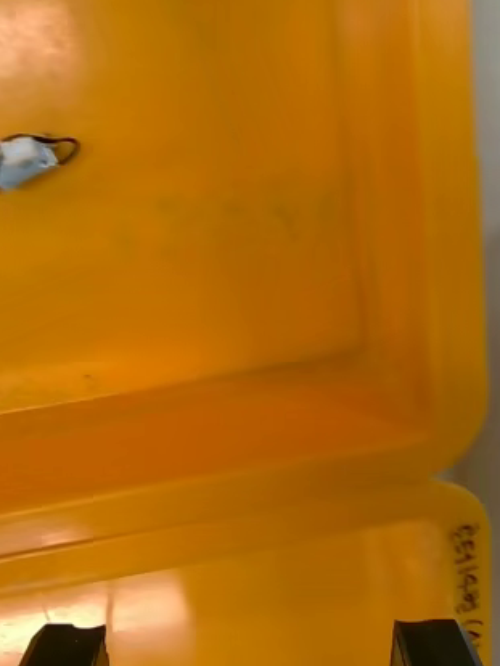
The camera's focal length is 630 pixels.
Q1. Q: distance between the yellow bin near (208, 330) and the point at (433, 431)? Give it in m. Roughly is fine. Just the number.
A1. 0.09

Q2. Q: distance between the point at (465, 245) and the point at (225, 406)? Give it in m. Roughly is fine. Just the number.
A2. 0.10

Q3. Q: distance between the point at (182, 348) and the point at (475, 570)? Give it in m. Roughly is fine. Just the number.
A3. 0.13

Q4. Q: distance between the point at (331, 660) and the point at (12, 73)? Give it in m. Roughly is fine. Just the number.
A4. 0.28

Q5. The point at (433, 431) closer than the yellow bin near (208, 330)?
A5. yes

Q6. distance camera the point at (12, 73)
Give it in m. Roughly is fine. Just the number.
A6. 0.21

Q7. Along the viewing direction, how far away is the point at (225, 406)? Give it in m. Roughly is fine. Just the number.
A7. 0.23

